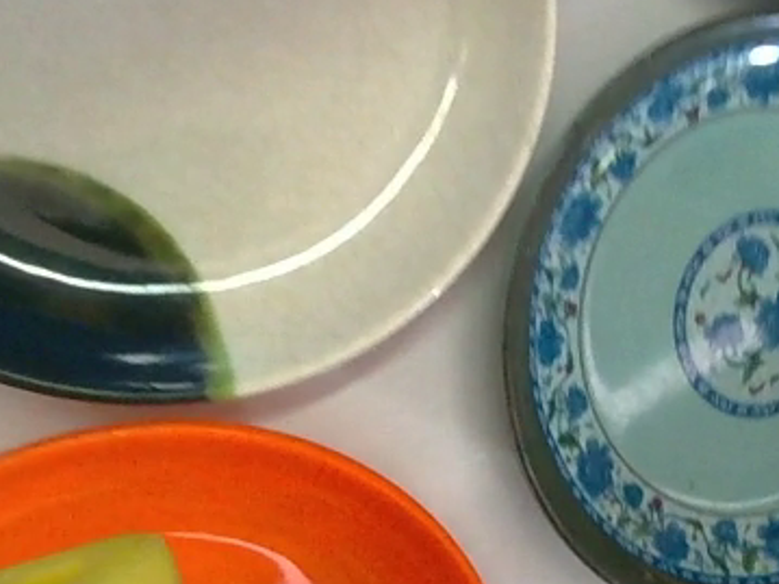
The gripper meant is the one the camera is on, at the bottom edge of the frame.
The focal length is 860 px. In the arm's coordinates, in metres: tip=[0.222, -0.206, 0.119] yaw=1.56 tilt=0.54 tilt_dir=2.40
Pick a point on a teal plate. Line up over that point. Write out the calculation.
Teal plate: pixel (762, 315)
Where the gripper would land: (356, 393)
Gap right in the image ≈ 0.105 m
Gap up in the image ≈ 0.011 m
Image right, in the arm's axes = (cos(yaw), sin(yaw)) = (cos(1.56), sin(1.56)) = (0.011, 1.000)
Image up, in the arm's axes = (-sin(yaw), cos(yaw)) = (-1.000, 0.011)
Move = gap right × image right + gap up × image up = 0.105 × (0.011, 1.000) + 0.011 × (-1.000, 0.011) = (-0.010, 0.105) m
Goal = tip + move = (0.222, -0.206) + (-0.010, 0.105) = (0.212, -0.101) m
Distance to move = √((-0.010)² + 0.105²) = 0.105 m
Lined up before the move (within 0.02 m)? 0.105 ≥ 0.02, so no
